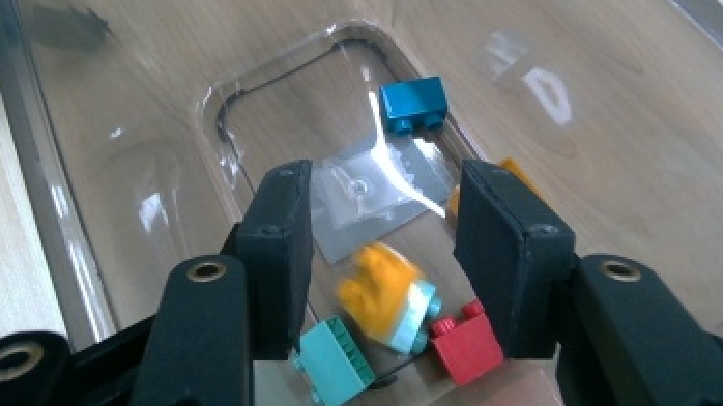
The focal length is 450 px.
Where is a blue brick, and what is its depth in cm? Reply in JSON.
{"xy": [415, 104], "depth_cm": 22.6}
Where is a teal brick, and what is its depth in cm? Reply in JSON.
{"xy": [336, 361], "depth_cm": 18.3}
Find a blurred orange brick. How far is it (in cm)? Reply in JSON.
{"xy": [378, 297], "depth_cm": 19.0}
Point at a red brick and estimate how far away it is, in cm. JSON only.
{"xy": [465, 336], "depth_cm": 17.2}
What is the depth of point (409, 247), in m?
0.219
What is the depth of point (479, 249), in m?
0.086
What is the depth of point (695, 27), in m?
0.253
